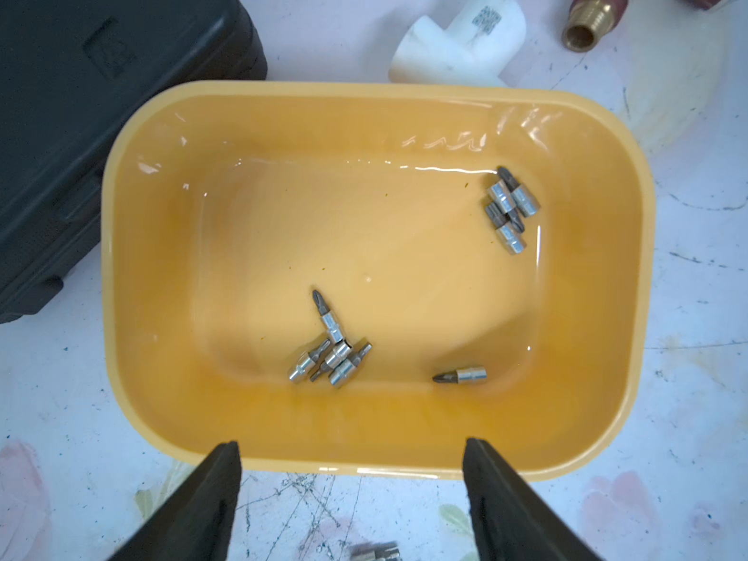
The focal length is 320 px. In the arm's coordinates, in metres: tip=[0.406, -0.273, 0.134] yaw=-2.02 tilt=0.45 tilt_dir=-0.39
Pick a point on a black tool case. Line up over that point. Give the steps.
Black tool case: at (25, 78)
Spot straight below the gripper: (357, 360)
Gap right in the picture ≈ -0.146 m
Gap up in the picture ≈ 0.133 m
Picture right, in the arm's axes = (cos(yaw), sin(yaw)) = (cos(-2.02), sin(-2.02)) = (-0.434, -0.901)
Picture up, in the arm's axes = (-sin(yaw), cos(yaw)) = (0.901, -0.434)
Move = gap right × picture right + gap up × picture up = -0.146 × (-0.434, -0.901) + 0.133 × (0.901, -0.434) = (0.183, 0.074) m
Target = tip + move = (0.406, -0.273) + (0.183, 0.074) = (0.589, -0.199) m
Distance to move = √(0.183² + 0.074²) = 0.197 m
Lined up to begin with (within 0.02 m)? 0.197 ≥ 0.02, so no
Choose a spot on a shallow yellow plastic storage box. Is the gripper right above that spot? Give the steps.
Shallow yellow plastic storage box: at (276, 189)
Spot straight below the gripper: (357, 360)
Gap right in the picture ≈ -0.051 m
Gap up in the picture ≈ 0.101 m
Picture right, in the arm's axes = (cos(yaw), sin(yaw)) = (cos(-2.02), sin(-2.02)) = (-0.434, -0.901)
Picture up, in the arm's axes = (-sin(yaw), cos(yaw)) = (0.901, -0.434)
Move = gap right × picture right + gap up × picture up = -0.051 × (-0.434, -0.901) + 0.101 × (0.901, -0.434) = (0.113, 0.002) m
Target = tip + move = (0.406, -0.273) + (0.113, 0.002) = (0.519, -0.271) m
Distance to move = √(0.113² + 0.002²) = 0.113 m
Lined up (within 0.02 m)? 0.113 ≥ 0.02, so no
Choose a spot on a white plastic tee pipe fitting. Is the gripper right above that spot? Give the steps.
White plastic tee pipe fitting: at (464, 54)
Spot straight below the gripper: (357, 360)
Gap right in the picture ≈ 0.055 m
Gap up in the picture ≈ 0.155 m
Picture right, in the arm's axes = (cos(yaw), sin(yaw)) = (cos(-2.02), sin(-2.02)) = (-0.434, -0.901)
Picture up, in the arm's axes = (-sin(yaw), cos(yaw)) = (0.901, -0.434)
Move = gap right × picture right + gap up × picture up = 0.055 × (-0.434, -0.901) + 0.155 × (0.901, -0.434) = (0.116, -0.117) m
Target = tip + move = (0.406, -0.273) + (0.116, -0.117) = (0.522, -0.390) m
Distance to move = √(0.116² + (-0.117)²) = 0.165 m
Lined up (within 0.02 m)? 0.165 ≥ 0.02, so no
